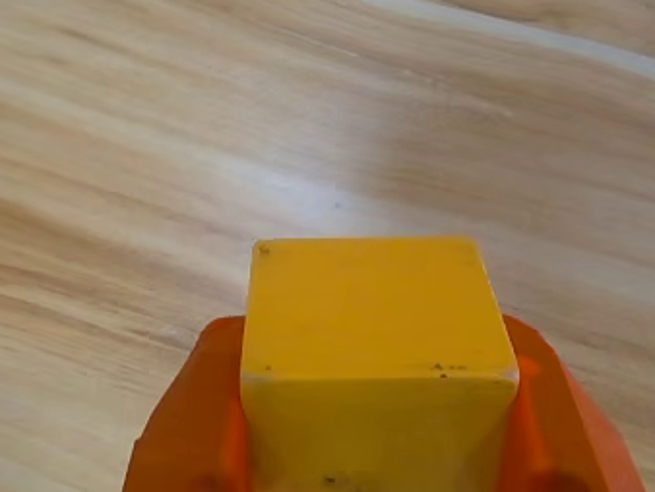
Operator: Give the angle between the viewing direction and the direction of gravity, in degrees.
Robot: 17 degrees
